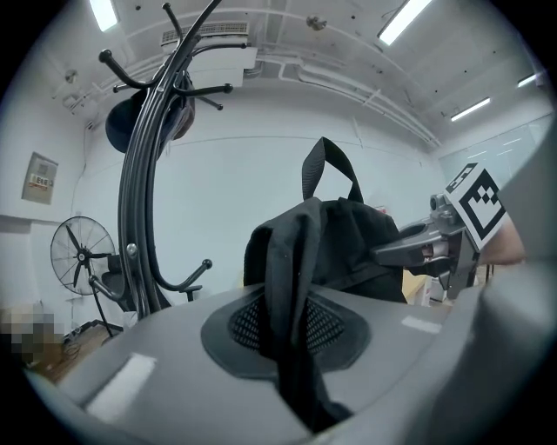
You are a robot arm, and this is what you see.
the bag @ (348, 230) depth estimate: 14.6 centimeters.
the point at (274, 156) or the point at (192, 230) farther away: The point at (274, 156).
spatial distance the point at (226, 163) to the bag @ (348, 230): 133.0 centimeters.
